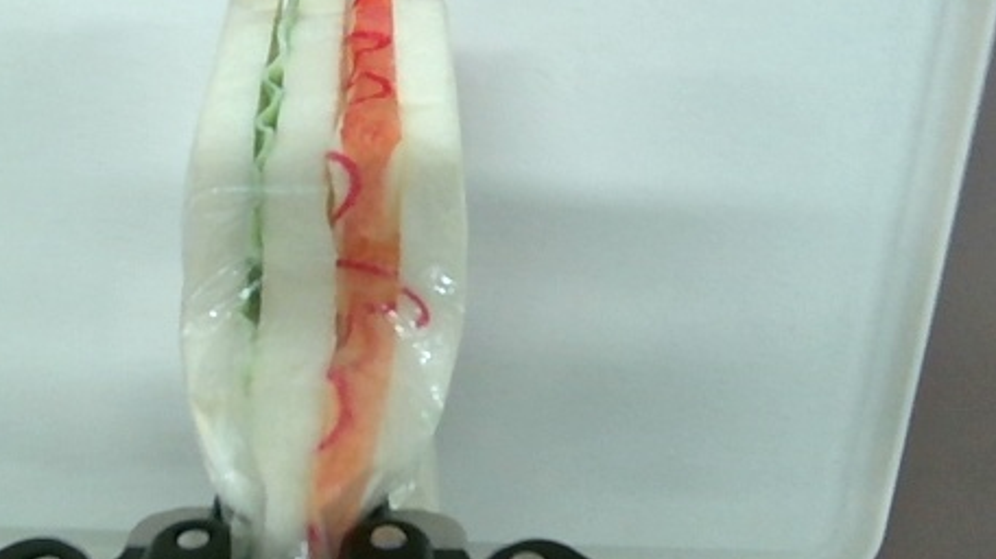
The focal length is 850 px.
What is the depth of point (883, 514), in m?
0.330
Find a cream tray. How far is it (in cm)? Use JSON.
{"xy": [724, 215], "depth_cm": 30.3}
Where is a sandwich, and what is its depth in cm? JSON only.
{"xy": [326, 300], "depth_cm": 13.2}
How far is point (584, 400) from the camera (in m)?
0.314
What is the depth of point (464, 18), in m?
0.284
